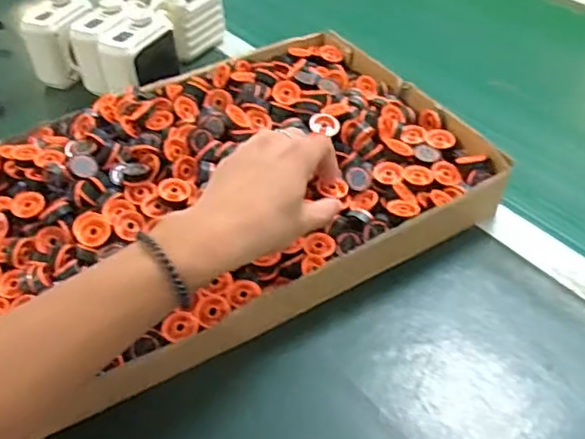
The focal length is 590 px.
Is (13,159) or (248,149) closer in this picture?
(248,149)

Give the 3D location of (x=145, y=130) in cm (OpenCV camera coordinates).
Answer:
(-14.0, -8.4, 55.8)

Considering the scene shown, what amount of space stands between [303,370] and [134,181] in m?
0.219

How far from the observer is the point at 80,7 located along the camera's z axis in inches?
29.12

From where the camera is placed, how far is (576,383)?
44.1 cm

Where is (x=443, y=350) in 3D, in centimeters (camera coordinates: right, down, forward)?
(11.6, 10.1, 46.7)

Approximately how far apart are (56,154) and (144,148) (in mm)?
93

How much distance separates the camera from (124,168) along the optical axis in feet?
1.741

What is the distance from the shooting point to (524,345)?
0.467 m

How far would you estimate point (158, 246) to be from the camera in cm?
36.7

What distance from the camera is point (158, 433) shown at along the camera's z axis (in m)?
0.425

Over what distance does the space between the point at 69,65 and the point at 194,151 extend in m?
0.320

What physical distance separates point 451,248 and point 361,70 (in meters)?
0.256

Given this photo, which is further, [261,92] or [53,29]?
[53,29]

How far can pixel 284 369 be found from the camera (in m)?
0.452

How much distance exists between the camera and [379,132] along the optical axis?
0.576 metres

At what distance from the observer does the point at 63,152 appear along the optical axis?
559 mm

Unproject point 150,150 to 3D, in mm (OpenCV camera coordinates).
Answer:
(-130, -63, 537)

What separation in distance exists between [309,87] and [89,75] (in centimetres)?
30.5

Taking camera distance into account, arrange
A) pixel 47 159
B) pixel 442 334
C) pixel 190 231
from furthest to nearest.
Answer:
pixel 47 159 > pixel 442 334 > pixel 190 231

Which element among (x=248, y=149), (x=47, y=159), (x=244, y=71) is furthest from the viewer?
(x=244, y=71)

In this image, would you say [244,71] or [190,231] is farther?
[244,71]

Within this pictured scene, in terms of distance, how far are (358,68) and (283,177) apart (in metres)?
0.331
